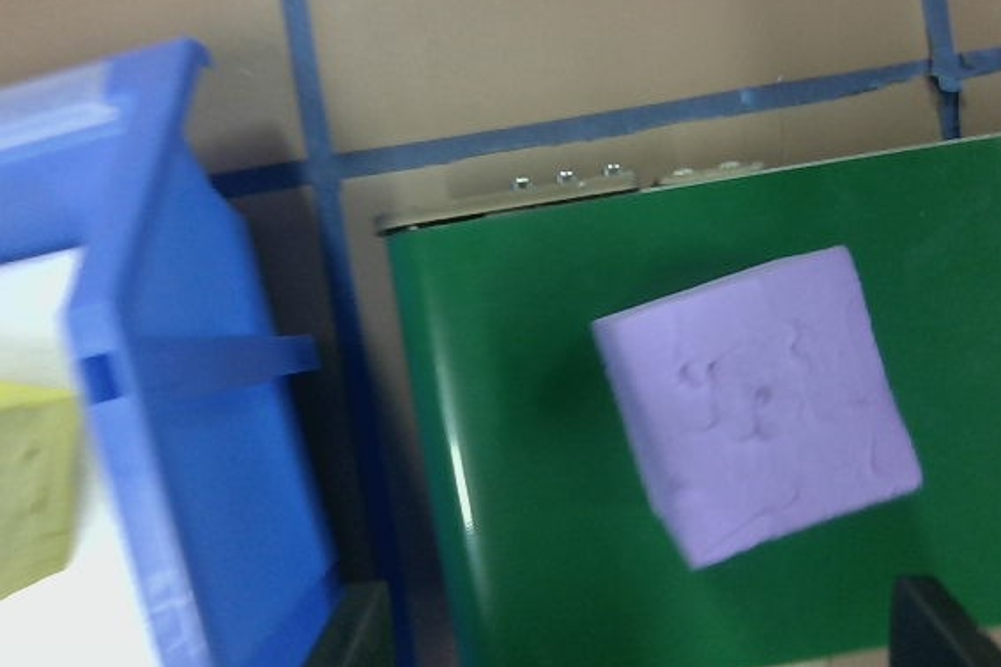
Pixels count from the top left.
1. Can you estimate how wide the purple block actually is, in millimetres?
68
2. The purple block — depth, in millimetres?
206
